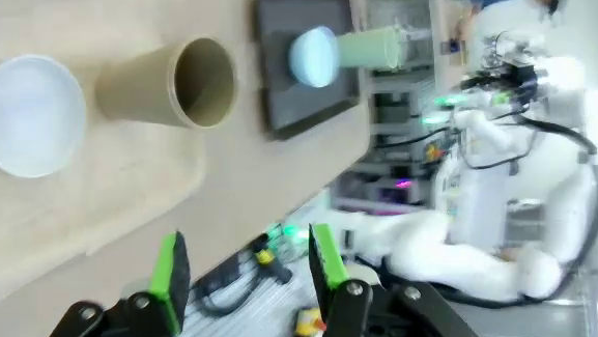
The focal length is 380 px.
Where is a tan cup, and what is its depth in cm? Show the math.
Position in the image: (154, 97)
Edges: (166, 46), (166, 124)
Apparent span = 124 - 46 = 78 px
Physical span ≈ 7.2 cm
Depth = focal length × physical span / apparent span = 380 × 7.2 / 78 = 35.1 cm
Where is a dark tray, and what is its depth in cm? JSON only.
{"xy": [286, 11], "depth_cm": 71.4}
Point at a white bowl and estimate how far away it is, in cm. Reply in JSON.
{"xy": [30, 112], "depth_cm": 32.5}
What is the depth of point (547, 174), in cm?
356.6
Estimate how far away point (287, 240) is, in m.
1.006
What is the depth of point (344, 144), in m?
0.946
